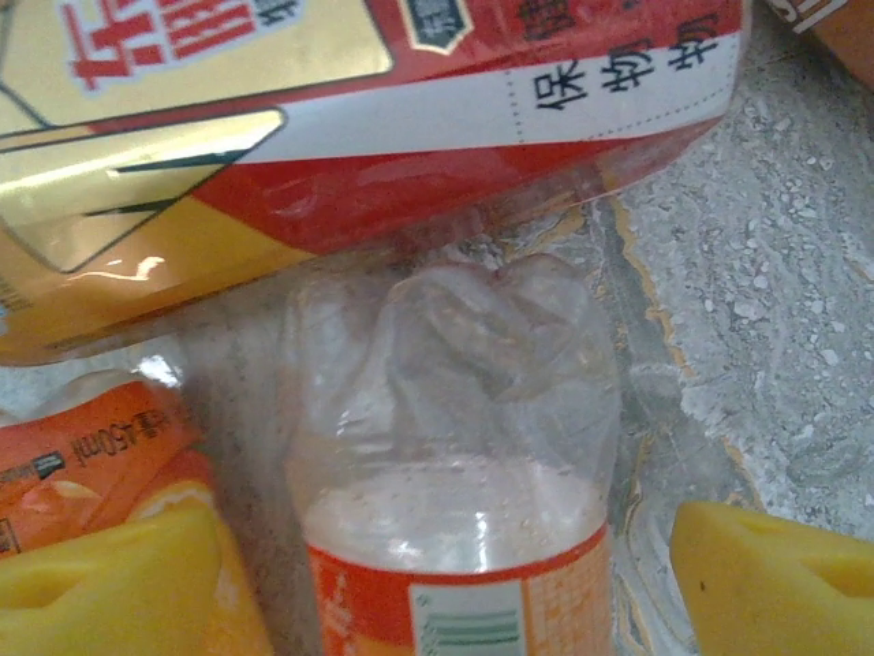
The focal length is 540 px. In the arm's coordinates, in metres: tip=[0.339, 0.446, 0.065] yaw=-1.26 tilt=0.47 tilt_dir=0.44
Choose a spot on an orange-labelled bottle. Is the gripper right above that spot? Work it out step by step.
Orange-labelled bottle: at (97, 438)
Where the gripper would land: (444, 530)
Gap right in the image ≈ -0.061 m
Gap up in the image ≈ 0.017 m
Image right, in the arm's axes = (cos(yaw), sin(yaw)) = (cos(-1.26), sin(-1.26)) = (0.306, -0.952)
Image up, in the arm's axes = (-sin(yaw), cos(yaw)) = (0.952, 0.306)
Move = gap right × image right + gap up × image up = -0.061 × (0.306, -0.952) + 0.017 × (0.952, 0.306) = (-0.002, 0.063) m
Goal = tip + move = (0.339, 0.446) + (-0.002, 0.063) = (0.337, 0.509) m
Distance to move = √((-0.002)² + 0.063²) = 0.063 m
Lined up (within 0.02 m)? 0.063 ≥ 0.02, so no
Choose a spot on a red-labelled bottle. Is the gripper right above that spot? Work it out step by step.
Red-labelled bottle: at (462, 526)
Where the gripper would land: (444, 530)
Gap right in the image ≈ 0.003 m
Gap up in the image ≈ 0.005 m
Image right, in the arm's axes = (cos(yaw), sin(yaw)) = (cos(-1.26), sin(-1.26)) = (0.306, -0.952)
Image up, in the arm's axes = (-sin(yaw), cos(yaw)) = (0.952, 0.306)
Move = gap right × image right + gap up × image up = 0.003 × (0.306, -0.952) + 0.005 × (0.952, 0.306) = (0.006, -0.001) m
Goal = tip + move = (0.339, 0.446) + (0.006, -0.001) = (0.345, 0.445) m
Distance to move = √(0.006² + (-0.001)²) = 0.006 m
Lined up (within 0.02 m)? 0.006 < 0.02, so yes
